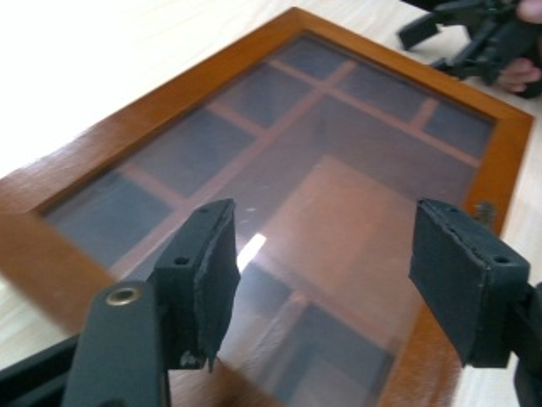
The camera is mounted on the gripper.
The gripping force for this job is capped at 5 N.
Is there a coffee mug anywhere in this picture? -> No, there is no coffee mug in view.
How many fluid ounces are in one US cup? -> 8 fluid ounces
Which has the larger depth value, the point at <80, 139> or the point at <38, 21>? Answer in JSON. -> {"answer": "point at <38, 21>"}
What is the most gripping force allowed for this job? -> The gripping force may not go above 5 N.
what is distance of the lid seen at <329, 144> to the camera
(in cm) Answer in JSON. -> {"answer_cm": 21.2}
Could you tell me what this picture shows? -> A brown wooden case with a clear top and divided compartments sits on a pale surface, with black gripper jaws in front and part of a hand holding a black device at the upper right.
